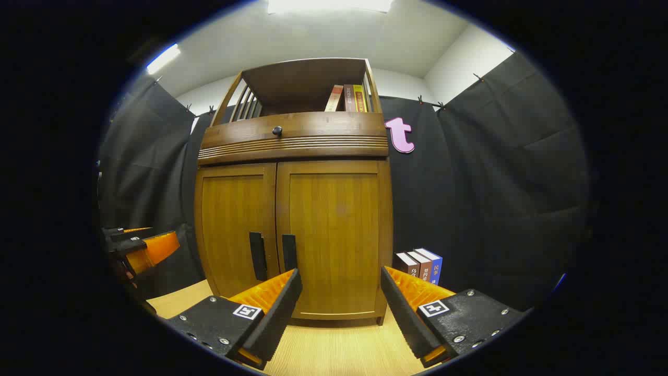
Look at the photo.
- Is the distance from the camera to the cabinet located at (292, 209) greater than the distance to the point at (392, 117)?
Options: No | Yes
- No
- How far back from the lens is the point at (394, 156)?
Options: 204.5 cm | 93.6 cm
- 93.6 cm
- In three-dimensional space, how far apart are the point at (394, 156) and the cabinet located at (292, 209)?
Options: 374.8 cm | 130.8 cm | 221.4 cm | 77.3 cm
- 77.3 cm
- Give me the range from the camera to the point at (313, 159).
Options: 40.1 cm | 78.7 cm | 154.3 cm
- 40.1 cm
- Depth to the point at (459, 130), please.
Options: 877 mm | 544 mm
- 877 mm
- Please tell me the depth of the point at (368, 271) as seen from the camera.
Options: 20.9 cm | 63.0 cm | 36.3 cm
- 36.3 cm
